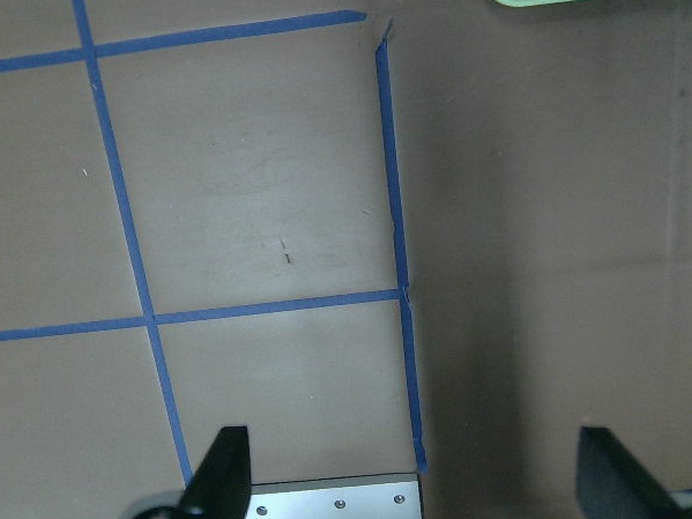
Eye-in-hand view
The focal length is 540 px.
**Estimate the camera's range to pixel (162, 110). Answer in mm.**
The depth is 463 millimeters.

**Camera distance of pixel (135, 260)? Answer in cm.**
Approximately 50.2 centimeters.

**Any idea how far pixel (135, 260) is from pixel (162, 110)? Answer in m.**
Just about 0.138 meters.

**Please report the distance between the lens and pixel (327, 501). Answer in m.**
0.549 meters, roughly.

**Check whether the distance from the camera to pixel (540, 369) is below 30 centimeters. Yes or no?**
no

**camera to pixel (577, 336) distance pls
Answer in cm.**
About 50.0 centimeters.

